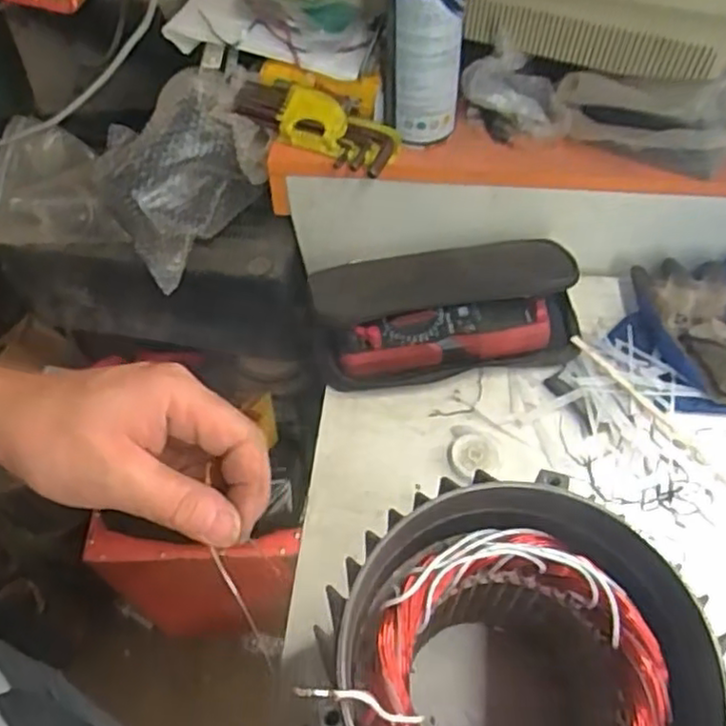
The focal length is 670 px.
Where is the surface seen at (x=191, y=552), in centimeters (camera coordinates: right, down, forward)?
(-22.6, 25.0, 88.9)

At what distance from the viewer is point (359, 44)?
612mm

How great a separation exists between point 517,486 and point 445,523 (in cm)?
4.6

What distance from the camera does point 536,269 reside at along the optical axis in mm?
595

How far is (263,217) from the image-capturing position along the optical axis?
75.4 cm

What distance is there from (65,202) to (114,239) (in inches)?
2.56

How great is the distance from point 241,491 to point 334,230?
0.415m

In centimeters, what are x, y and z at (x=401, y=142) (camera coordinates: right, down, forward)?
(3.5, -20.3, 61.9)

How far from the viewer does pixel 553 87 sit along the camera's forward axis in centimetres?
59.9

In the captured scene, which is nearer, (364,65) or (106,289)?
(364,65)

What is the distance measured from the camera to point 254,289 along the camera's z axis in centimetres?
70.4

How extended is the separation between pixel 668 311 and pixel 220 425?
1.512 feet

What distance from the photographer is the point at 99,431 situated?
28.0cm

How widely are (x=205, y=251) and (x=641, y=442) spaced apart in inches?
18.60

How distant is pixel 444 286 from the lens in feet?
1.948

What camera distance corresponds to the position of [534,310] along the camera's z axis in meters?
0.573

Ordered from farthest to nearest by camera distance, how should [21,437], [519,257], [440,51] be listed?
[519,257]
[440,51]
[21,437]

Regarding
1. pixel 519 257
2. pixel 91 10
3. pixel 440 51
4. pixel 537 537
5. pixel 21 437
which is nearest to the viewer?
pixel 21 437

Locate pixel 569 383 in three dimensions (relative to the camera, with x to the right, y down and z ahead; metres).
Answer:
(0.180, 0.018, 0.588)

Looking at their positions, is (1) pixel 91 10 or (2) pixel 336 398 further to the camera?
(1) pixel 91 10

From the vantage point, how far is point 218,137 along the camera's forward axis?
64.0 centimetres

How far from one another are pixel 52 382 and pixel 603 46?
1.615ft

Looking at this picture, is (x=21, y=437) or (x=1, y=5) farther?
(x=1, y=5)
